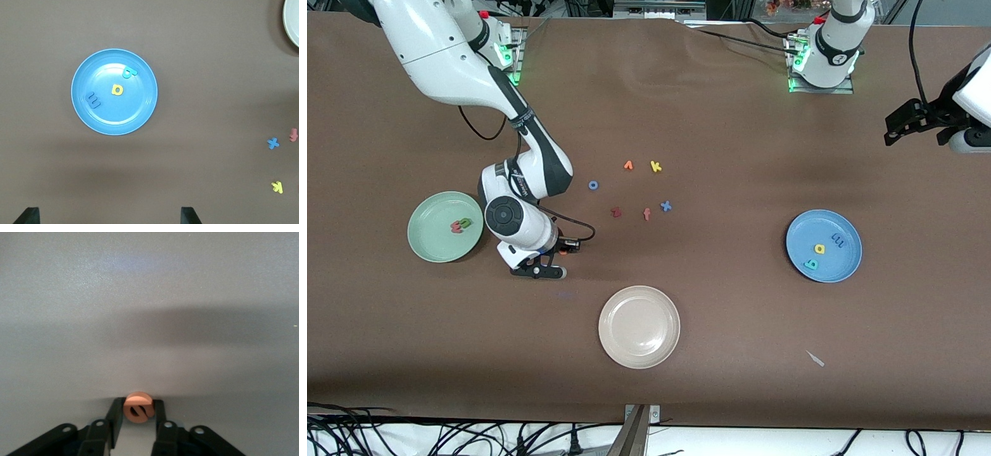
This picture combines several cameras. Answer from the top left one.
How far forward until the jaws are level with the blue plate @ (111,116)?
around 0.41 meters
